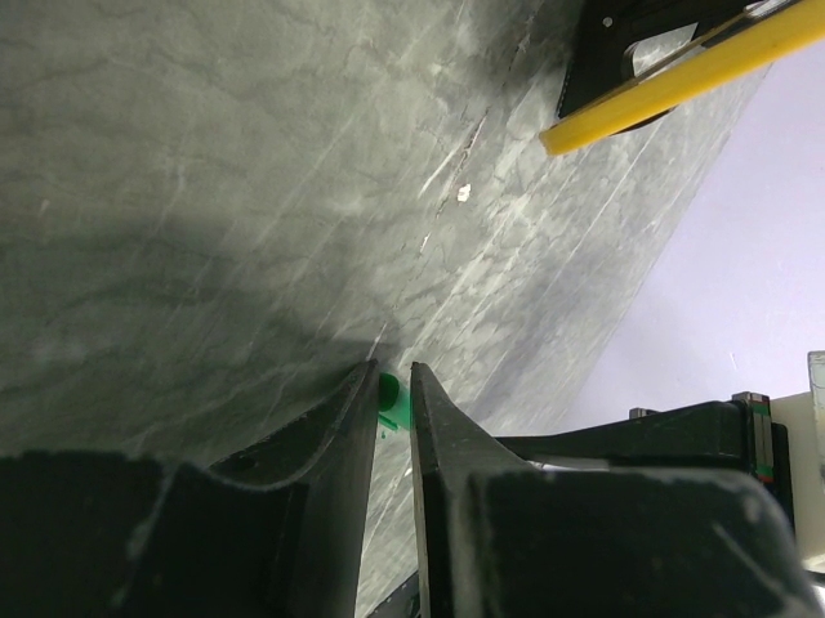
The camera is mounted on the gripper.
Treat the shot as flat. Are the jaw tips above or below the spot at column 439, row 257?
below

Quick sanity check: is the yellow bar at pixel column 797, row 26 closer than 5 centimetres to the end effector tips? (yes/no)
no

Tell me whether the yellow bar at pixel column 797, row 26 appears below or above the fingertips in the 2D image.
above

